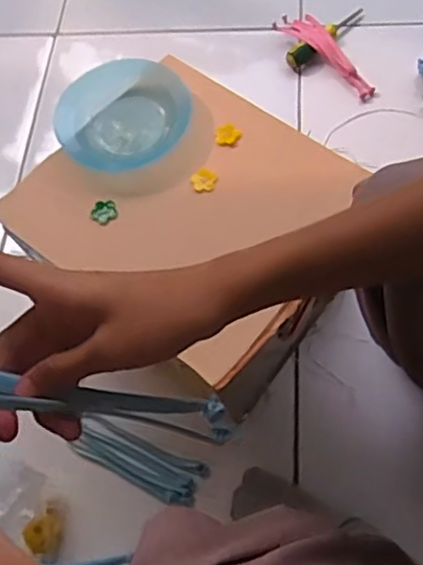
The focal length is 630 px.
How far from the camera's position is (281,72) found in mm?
893

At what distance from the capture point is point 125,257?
0.576 metres

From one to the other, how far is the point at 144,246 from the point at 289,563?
1.014 feet

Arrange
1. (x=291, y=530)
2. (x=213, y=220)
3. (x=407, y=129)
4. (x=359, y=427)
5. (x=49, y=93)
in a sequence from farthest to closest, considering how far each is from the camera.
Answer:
1. (x=49, y=93)
2. (x=407, y=129)
3. (x=359, y=427)
4. (x=213, y=220)
5. (x=291, y=530)

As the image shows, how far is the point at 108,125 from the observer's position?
0.609m

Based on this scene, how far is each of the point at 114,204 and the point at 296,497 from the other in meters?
0.355

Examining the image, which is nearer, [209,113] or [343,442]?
[209,113]

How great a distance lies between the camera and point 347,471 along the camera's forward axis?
2.322 ft

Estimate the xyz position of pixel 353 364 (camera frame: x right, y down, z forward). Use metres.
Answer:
(0.165, 0.092, 0.718)

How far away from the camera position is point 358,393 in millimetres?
717

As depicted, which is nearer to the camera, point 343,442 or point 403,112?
point 343,442

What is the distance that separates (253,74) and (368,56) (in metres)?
0.170

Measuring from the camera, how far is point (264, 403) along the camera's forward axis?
733mm

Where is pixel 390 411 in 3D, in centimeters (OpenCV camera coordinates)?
(20.4, 14.4, 70.9)

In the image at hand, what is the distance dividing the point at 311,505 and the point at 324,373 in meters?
0.141

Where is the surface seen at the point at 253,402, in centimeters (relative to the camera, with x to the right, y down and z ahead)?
(5.1, 13.4, 73.2)

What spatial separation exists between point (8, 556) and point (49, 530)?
445 mm

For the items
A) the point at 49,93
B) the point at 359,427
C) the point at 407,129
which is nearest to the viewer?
the point at 359,427

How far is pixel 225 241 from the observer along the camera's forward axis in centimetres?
57.0

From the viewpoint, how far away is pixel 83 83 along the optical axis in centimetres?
61.2

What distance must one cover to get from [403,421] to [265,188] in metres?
0.325

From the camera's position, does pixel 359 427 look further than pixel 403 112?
No

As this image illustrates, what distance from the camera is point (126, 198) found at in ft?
1.913
